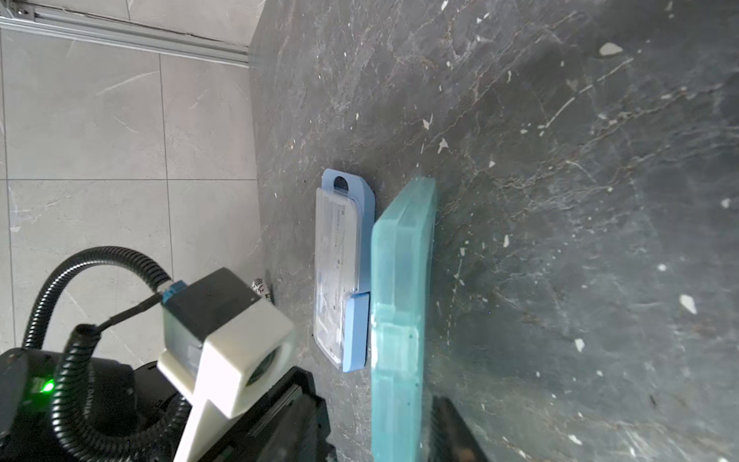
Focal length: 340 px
Judging by depth only, is the surface at (x=283, y=79) nearer to the viewer than the surface at (x=707, y=62)? Reply YES or NO.
NO.
Judging by depth only, is the surface at (x=319, y=58) nearer to the viewer than the surface at (x=671, y=49)? Reply YES or NO.
NO.
Judging by depth only, is the surface at (x=727, y=362) nearer to the viewer than the surface at (x=432, y=97)? Reply YES or NO.
YES.
Measure the straight-line distance from the surface at (x=460, y=358) to the surface at (x=319, y=58).
Around 36.0 centimeters.
Is the gap between the camera and the surface at (x=460, y=358) smaller than 10 centimeters? Reply YES or NO.
NO.
What's the spatial distance between the surface at (x=432, y=97) and the surface at (x=727, y=362)?
Around 20.6 centimeters.
